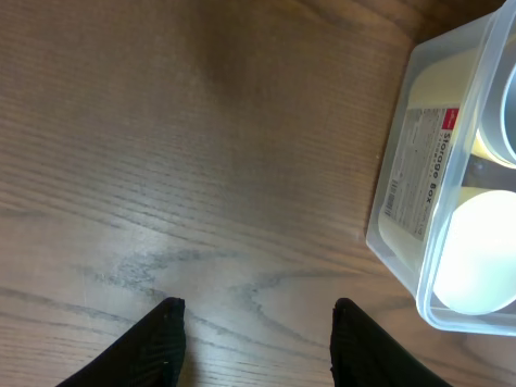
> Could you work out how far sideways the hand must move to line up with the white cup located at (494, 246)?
right by 144 millimetres
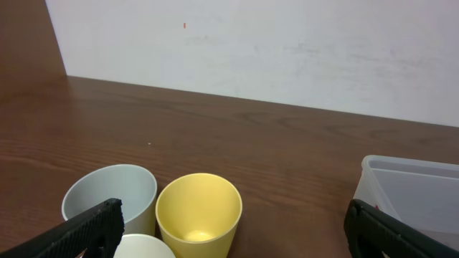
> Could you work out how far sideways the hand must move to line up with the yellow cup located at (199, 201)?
left by 34 millimetres
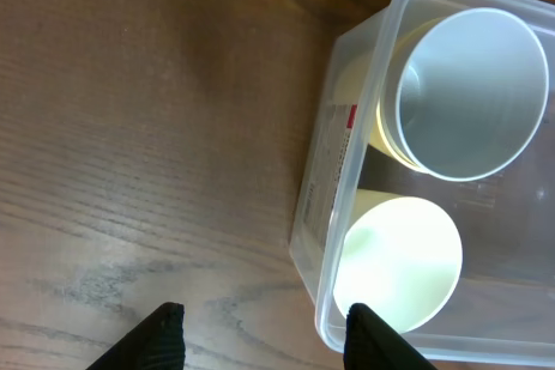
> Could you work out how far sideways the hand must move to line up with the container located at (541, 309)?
right by 261 millimetres
